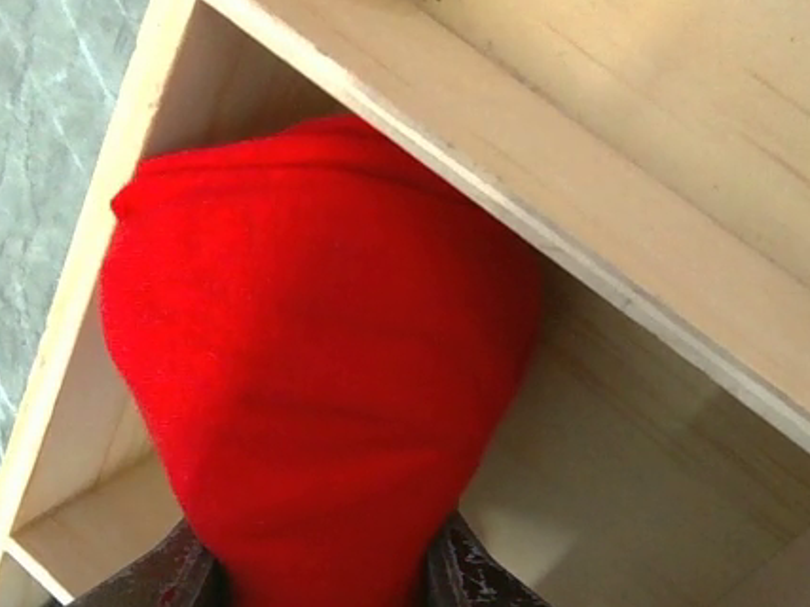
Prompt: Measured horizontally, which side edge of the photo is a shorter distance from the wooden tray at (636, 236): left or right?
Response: right

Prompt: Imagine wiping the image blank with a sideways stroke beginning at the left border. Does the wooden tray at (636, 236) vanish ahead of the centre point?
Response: no

